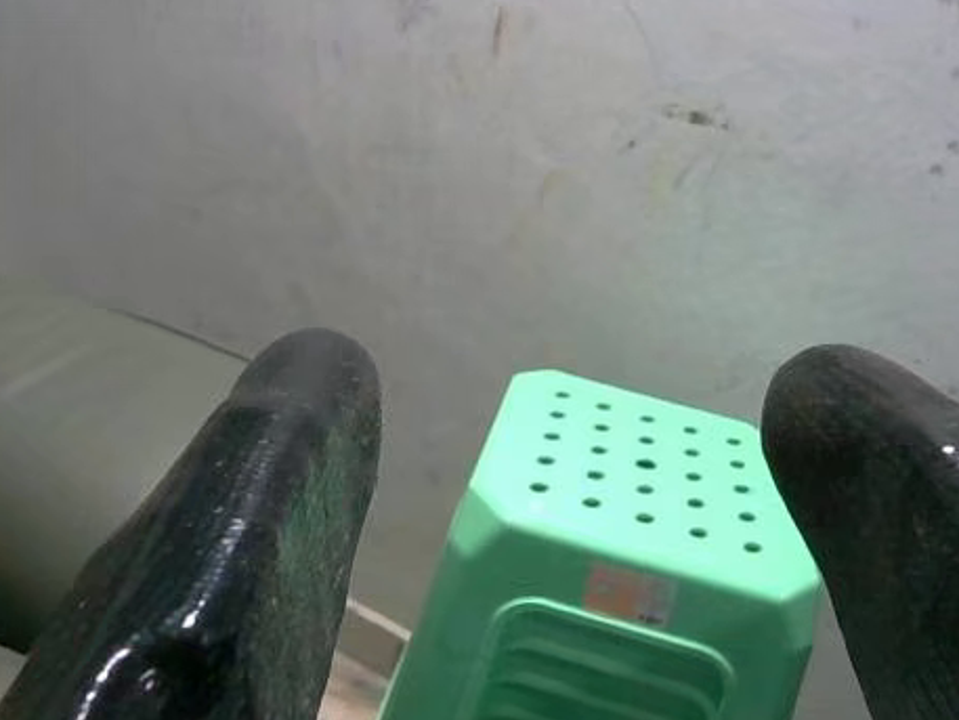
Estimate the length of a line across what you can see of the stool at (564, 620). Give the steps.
Actual size ≈ 26.8 cm
Edges: (432, 583), (799, 688)
Size in the image = √((799 - 432)² + (688 - 583)²) = 382 px
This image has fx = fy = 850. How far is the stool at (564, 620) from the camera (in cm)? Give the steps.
Depth = focal length · actual size / size in the image = 850 · 26.8 / 382 = 59.6 cm
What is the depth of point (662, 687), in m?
0.609
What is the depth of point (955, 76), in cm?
74.9
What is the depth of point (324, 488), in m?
0.075
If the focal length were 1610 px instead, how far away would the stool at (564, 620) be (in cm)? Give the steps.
Depth = focal length · actual size / size in the image = 1610 · 26.8 / 382 = 113.0 cm
